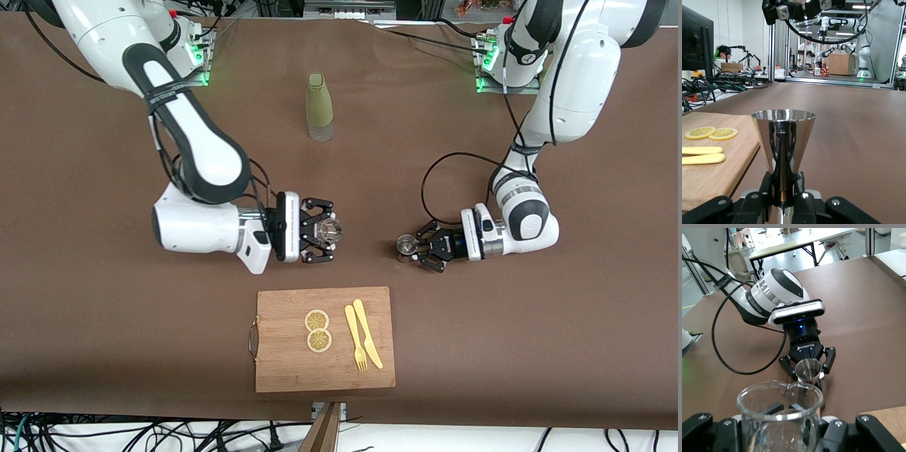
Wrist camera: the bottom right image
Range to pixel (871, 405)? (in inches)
It's about 14.7 inches away.

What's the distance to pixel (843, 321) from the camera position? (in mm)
634 millimeters.

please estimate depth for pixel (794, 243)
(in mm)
Approximately 2175 millimeters.

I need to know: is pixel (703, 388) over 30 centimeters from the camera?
yes

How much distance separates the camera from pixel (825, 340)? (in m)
Approximately 0.579 meters.

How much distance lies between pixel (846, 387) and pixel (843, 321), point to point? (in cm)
Estimated: 28.0 centimeters.

